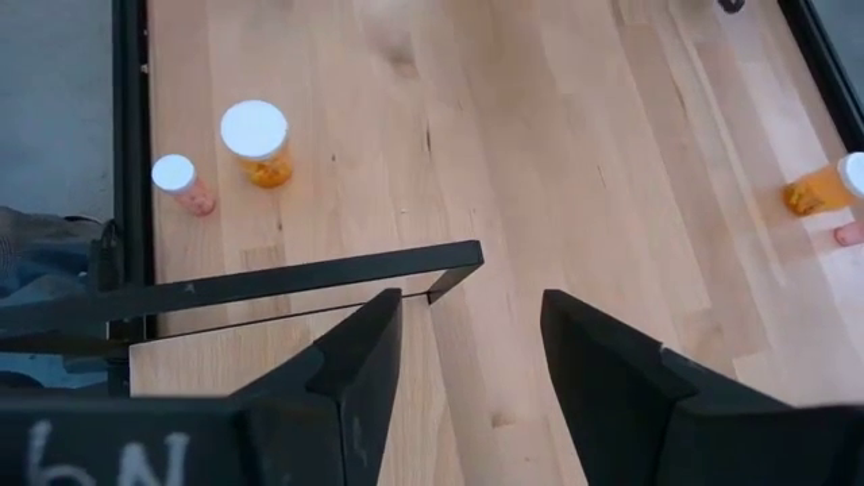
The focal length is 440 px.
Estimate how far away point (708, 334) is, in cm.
40.3
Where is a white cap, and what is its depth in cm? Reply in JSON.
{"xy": [253, 119], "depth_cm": 31.5}
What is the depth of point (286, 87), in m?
0.40
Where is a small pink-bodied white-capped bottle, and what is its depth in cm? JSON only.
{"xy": [176, 177], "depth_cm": 29.8}
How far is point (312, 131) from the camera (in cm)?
39.2
